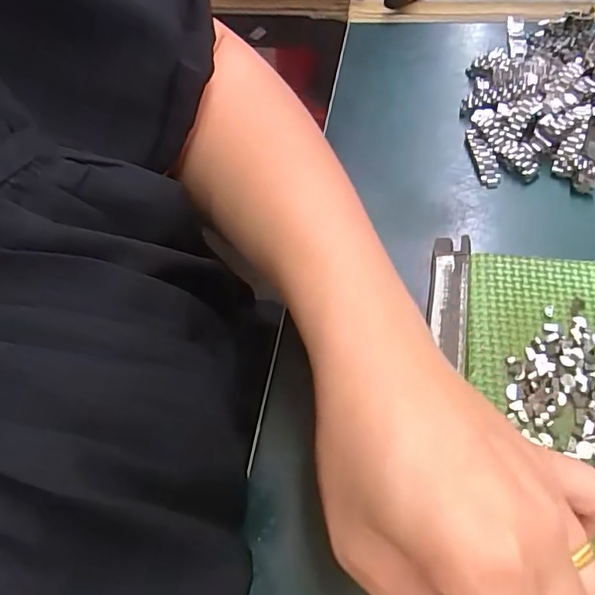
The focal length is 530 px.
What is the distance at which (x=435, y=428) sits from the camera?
0.554ft

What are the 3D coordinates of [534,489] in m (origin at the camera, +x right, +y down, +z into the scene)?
(0.075, 0.060, 0.167)

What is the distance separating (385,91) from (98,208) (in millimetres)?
263

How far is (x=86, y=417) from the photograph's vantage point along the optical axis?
0.561ft

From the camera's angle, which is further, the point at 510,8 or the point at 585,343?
the point at 510,8

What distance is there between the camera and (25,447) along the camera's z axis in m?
0.160

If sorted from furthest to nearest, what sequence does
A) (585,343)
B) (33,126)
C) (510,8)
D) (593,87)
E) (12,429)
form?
(510,8) > (593,87) > (585,343) > (33,126) > (12,429)

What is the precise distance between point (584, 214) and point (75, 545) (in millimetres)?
298

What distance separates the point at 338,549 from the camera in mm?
180

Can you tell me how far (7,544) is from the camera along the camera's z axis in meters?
0.156

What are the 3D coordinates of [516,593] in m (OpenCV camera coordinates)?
(0.059, 0.079, 0.146)

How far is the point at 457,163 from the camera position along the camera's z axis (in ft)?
1.087

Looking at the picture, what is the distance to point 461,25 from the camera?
1.344 ft

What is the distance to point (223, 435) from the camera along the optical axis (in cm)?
20.8

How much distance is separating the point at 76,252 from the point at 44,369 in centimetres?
3.7

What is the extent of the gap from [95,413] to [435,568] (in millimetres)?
108

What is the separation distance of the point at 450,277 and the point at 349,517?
14.3cm

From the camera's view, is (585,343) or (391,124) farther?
(391,124)

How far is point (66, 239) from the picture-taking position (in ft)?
0.586

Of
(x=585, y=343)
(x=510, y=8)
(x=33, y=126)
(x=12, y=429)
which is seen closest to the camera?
(x=12, y=429)

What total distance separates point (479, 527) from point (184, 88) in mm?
208

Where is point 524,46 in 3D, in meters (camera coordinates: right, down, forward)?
(0.182, -0.201, 0.385)
